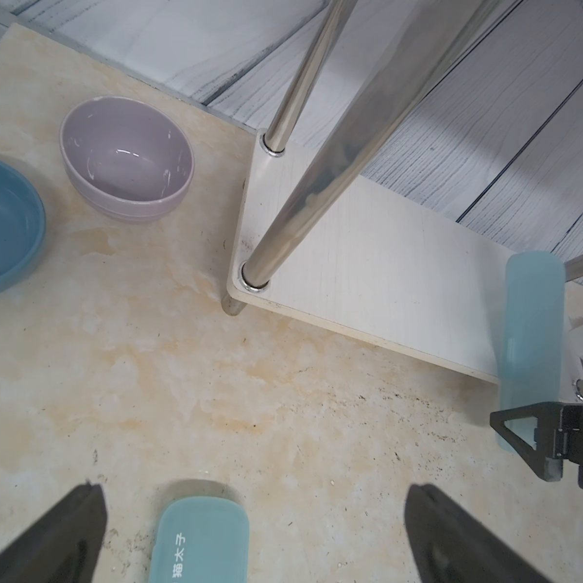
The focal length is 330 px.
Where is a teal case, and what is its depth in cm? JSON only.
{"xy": [203, 531], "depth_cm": 25.6}
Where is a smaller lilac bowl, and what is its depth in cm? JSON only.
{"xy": [125, 148], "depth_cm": 32.8}
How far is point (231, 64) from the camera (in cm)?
40.7
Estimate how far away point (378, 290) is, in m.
0.34
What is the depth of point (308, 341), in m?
0.36
